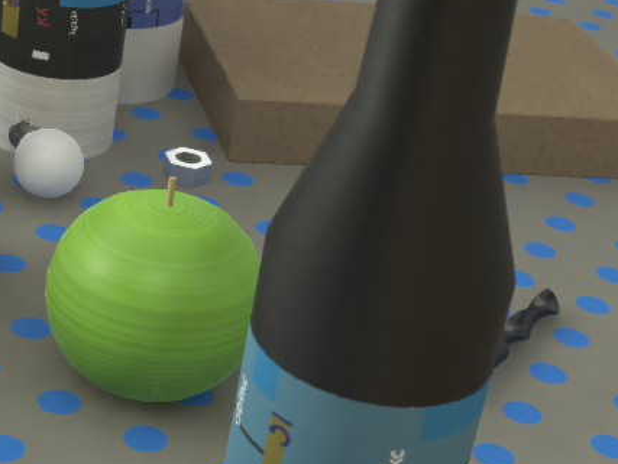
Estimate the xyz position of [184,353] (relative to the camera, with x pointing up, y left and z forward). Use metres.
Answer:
(-0.040, 0.041, 0.504)

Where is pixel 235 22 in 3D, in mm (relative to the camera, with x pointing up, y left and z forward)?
(109, 38, 803)

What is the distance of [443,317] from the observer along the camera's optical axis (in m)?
0.340

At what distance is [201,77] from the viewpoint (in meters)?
0.781

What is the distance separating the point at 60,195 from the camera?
0.658m

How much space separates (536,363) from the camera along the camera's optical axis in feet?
1.998

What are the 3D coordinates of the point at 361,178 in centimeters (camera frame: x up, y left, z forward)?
(1.2, -1.1, 33.7)

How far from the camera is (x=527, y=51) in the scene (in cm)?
84.1

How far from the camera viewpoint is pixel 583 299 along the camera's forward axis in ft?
2.180

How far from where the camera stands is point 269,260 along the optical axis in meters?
0.354

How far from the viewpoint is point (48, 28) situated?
66.7 centimetres

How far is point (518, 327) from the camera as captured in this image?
2.018ft
